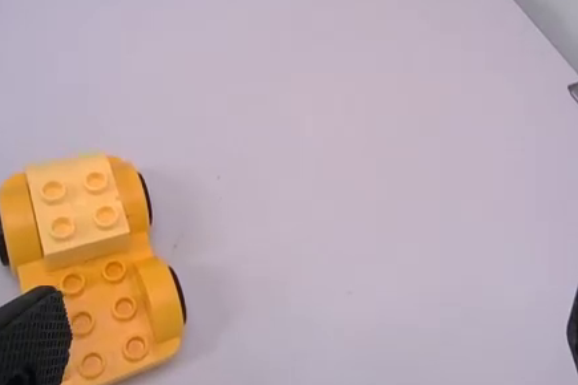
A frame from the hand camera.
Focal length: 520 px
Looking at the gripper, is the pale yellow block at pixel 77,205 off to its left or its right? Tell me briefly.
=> Left, no doubt.
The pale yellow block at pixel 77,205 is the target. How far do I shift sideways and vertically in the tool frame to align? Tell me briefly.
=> The gripper should go 3.7 inches left and 1.8 inches down.
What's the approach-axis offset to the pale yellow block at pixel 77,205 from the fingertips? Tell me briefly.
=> 3.9 inches along the approach axis.
